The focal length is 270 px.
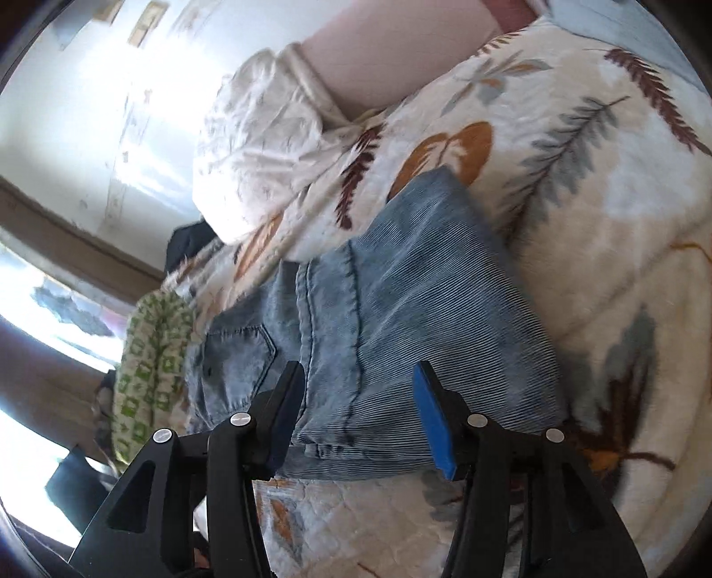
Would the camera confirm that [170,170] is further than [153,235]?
No

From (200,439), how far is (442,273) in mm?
148

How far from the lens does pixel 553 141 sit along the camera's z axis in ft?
0.491

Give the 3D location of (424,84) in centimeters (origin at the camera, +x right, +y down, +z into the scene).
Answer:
(12.3, -36.6, 35.5)

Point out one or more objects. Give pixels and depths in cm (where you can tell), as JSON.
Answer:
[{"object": "leaf-print bedspread", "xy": [601, 231]}, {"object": "pillow", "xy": [258, 147], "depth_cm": 40.0}, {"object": "pants", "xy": [392, 320], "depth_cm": 17.6}]

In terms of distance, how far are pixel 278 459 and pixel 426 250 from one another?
144 mm

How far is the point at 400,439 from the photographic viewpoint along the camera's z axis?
0.137 metres

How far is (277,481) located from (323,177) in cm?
43.4

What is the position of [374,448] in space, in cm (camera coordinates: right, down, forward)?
(1.2, 9.0, 14.5)

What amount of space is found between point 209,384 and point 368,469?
238mm

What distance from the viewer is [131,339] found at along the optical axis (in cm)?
47.6

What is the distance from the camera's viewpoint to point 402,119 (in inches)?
12.99

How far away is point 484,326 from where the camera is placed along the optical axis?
0.132m

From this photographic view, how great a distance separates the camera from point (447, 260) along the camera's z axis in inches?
6.21

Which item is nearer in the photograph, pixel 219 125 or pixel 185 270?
pixel 219 125

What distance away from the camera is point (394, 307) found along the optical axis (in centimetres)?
18.1

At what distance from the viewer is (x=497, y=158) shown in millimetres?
189

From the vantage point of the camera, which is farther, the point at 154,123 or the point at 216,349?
the point at 154,123
